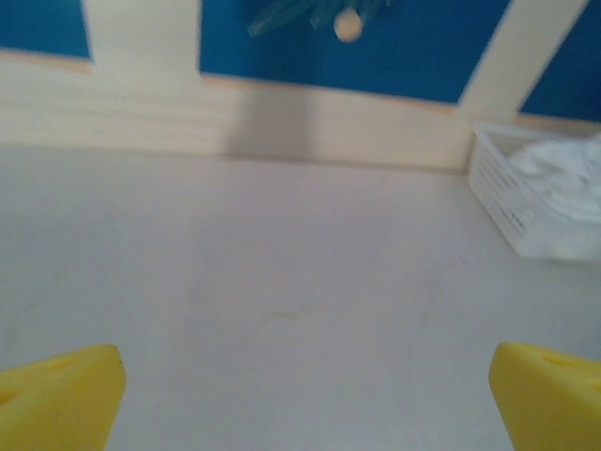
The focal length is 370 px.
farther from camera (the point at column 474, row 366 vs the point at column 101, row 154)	the point at column 101, row 154
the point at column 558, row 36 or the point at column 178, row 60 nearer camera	the point at column 178, row 60
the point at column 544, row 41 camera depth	22 inches
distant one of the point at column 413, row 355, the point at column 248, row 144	the point at column 248, row 144
